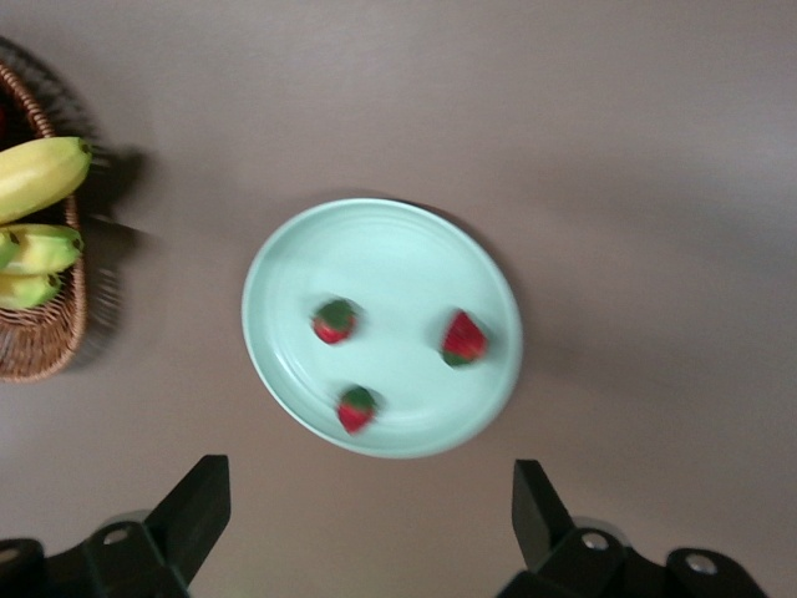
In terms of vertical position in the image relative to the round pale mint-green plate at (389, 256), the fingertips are further down.
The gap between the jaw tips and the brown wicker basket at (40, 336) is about 40 centimeters.
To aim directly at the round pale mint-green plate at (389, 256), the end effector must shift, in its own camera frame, up.
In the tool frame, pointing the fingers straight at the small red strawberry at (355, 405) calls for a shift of 3 centimeters to the left and 3 centimeters down.
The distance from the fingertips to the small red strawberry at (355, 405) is 21 centimeters.
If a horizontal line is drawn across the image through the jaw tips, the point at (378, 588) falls below it.
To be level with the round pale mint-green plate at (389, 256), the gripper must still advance 19 centimeters.
